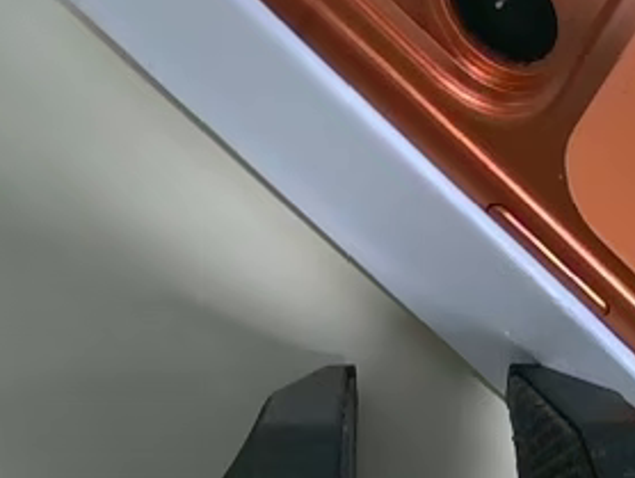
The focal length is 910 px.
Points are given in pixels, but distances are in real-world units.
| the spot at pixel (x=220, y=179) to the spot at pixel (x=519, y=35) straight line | 3.7 centimetres |
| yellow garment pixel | no yellow garment in this image |
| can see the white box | yes |
